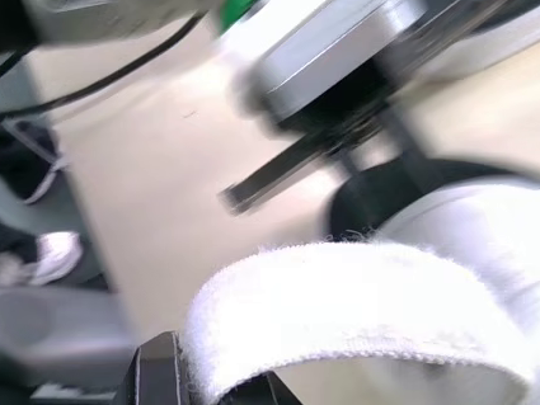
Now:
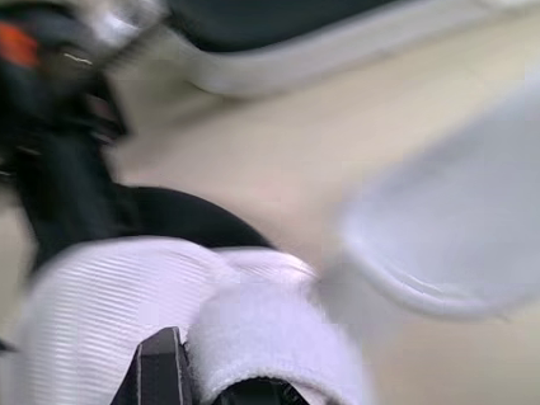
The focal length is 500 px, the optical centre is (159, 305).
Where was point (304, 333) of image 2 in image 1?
moved
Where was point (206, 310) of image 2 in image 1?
moved
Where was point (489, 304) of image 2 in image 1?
out of view
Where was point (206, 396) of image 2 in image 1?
on the gripper
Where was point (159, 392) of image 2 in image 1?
on the gripper
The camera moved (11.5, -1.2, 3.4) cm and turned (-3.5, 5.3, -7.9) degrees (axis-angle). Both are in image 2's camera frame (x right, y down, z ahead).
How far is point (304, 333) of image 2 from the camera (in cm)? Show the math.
In image 1: it moved, so can't triangulate
Depth by eye ~ 8.1 cm
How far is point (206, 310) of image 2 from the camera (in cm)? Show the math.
In image 1: it moved, so can't triangulate
Depth by eye ~ 10.2 cm
